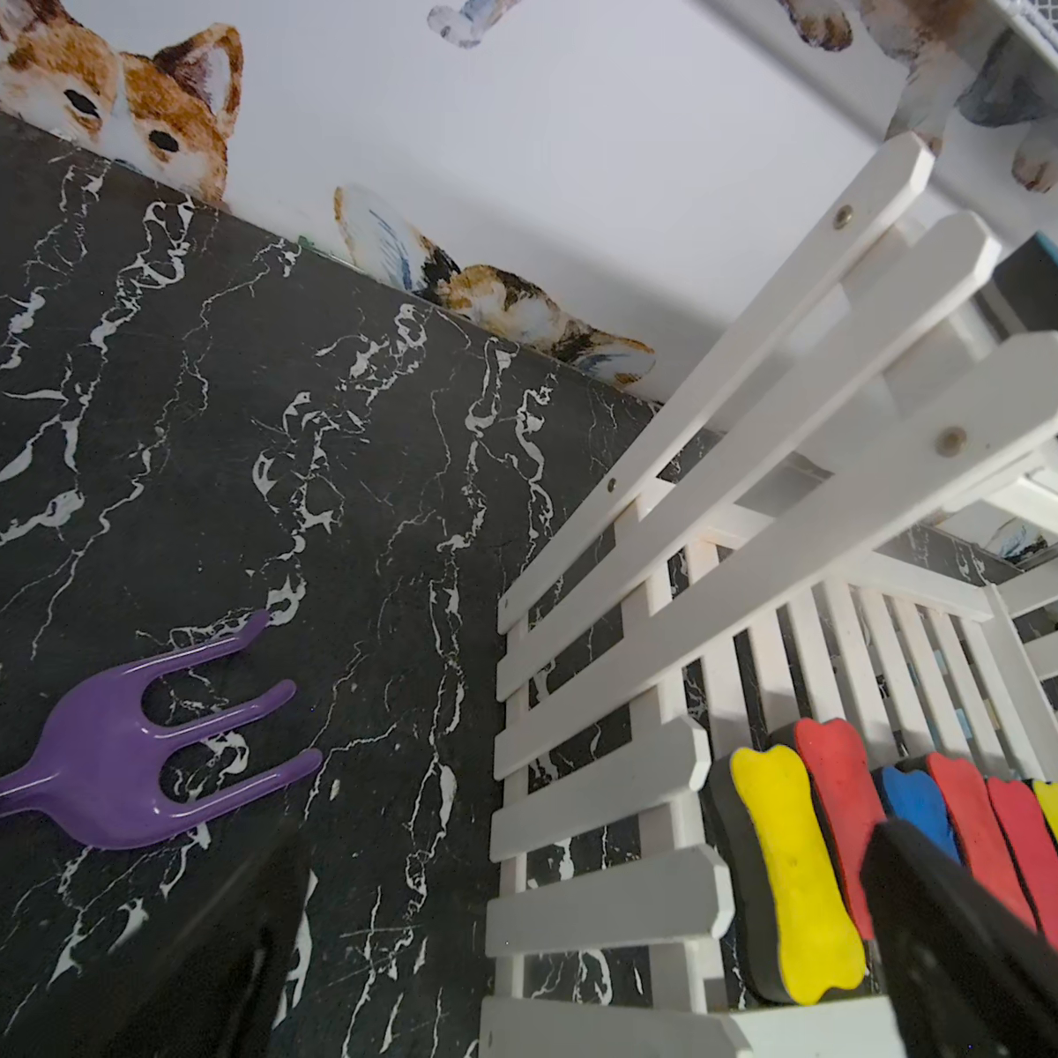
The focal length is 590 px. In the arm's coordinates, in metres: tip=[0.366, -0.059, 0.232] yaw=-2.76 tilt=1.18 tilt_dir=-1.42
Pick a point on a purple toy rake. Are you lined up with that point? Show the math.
Purple toy rake: at (129, 761)
Spot straight below the gripper: (330, 942)
Error right in the image ~ -0.094 m
Error up in the image ~ 0.054 m
Image right, in the arm's axes = (cos(yaw), sin(yaw)) = (cos(-2.76), sin(-2.76)) = (-0.928, -0.372)
Image up, in the arm's axes = (-sin(yaw), cos(yaw)) = (0.372, -0.928)
Move = error right * image right + error up * image up = -0.094 * (-0.928, -0.372) + 0.054 * (0.372, -0.928) = (0.107, -0.015) m
New position = tip + move = (0.366, -0.059) + (0.107, -0.015) = (0.473, -0.074) m
Length of the move = sqrt(0.107**2 + (-0.015)**2) = 0.108 m
Lined up (within 0.02 m)? 0.108 >= 0.02, so no
